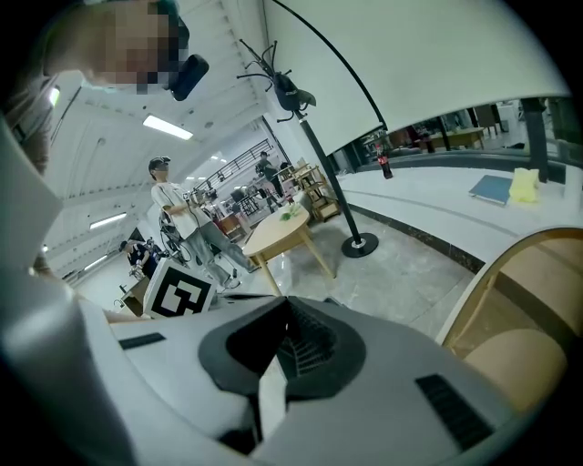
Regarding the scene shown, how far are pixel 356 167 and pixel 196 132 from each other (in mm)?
3427

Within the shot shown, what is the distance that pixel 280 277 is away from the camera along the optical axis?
123.0 cm

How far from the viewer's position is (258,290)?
1242 mm

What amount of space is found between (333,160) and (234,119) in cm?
273.8

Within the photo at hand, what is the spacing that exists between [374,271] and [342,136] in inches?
52.06

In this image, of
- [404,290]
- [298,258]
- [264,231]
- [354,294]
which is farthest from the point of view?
[298,258]

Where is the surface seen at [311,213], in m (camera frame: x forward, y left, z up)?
(2.054, -0.329, 0.280)

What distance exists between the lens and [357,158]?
1486 millimetres

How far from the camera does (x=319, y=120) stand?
1.420 meters

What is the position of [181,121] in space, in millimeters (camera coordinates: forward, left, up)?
(1803, 2068, 2127)

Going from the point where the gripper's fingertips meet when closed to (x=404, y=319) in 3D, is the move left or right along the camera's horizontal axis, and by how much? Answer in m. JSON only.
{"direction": "right", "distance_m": 0.503}

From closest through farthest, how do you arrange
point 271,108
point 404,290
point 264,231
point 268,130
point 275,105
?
1. point 404,290
2. point 264,231
3. point 275,105
4. point 271,108
5. point 268,130

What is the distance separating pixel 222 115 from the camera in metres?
2.402

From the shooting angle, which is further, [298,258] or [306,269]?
[298,258]

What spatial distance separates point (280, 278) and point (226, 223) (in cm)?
275.6

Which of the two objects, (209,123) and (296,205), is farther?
(209,123)

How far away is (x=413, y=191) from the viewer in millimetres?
586

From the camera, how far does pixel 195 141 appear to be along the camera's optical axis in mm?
2649

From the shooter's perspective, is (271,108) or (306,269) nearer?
(306,269)

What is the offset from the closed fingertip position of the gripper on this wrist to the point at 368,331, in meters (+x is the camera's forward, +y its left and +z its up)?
(-0.051, -0.047, 0.002)

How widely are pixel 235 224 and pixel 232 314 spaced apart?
373.9cm

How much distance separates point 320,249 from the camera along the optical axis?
4.198 feet

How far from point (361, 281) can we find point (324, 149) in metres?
1.879

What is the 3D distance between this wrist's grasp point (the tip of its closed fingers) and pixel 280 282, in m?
1.115

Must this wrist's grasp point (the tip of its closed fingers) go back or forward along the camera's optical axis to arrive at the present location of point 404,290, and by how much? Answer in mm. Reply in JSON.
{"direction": "forward", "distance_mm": 427}

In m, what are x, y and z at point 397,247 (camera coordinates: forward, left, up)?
(0.783, -0.727, -0.103)

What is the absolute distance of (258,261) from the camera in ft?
2.832
